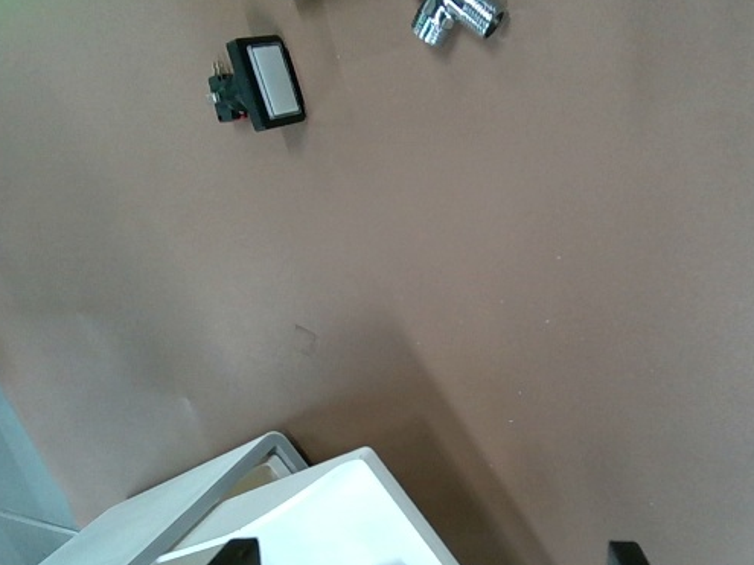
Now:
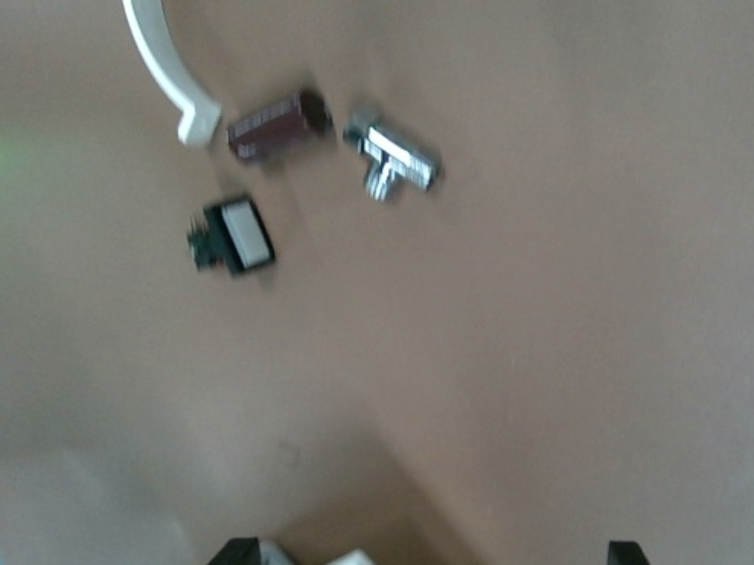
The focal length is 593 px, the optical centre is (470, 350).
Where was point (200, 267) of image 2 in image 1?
[221, 115]
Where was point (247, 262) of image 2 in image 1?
[273, 115]
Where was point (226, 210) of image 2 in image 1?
[252, 50]
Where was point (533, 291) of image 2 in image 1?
[596, 175]
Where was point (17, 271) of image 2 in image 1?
[29, 110]
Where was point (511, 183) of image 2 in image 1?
[587, 36]
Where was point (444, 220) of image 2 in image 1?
[501, 78]
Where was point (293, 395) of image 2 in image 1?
[313, 274]
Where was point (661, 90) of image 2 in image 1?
out of view
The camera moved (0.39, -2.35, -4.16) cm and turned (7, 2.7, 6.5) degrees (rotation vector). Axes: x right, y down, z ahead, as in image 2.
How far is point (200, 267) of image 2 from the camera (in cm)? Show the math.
In image 1: (221, 115)
Lens distortion: small
With the camera's turn undone = (221, 115) rotated by (-7, -2.7, -6.5) degrees = (177, 221)
Parallax in y = 221 - 267 = -46 px
Pixels from centre = 221 - 350 = -129 px
Depth = (focal length * move down - pixels from centre * move ahead) / parallax = (593 * (-2.35) - (-129) * (-4.16)) / (-46) = (-1393.55 - 536.64) / (-46) = -1930.19 / (-46) = 42.0 cm
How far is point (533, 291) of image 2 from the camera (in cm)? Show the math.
In image 1: (596, 175)
Lens distortion: small
With the camera's turn undone = (596, 175) rotated by (-7, -2.7, -6.5) degrees = (548, 241)
Parallax in y = 241 - 291 = -50 px
Pixels from centre = 241 - 350 = -109 px
Depth = (focal length * move down - pixels from centre * move ahead) / parallax = (593 * (-2.35) - (-109) * (-4.16)) / (-50) = (-1393.55 - 453.44) / (-50) = -1846.99 / (-50) = 36.9 cm
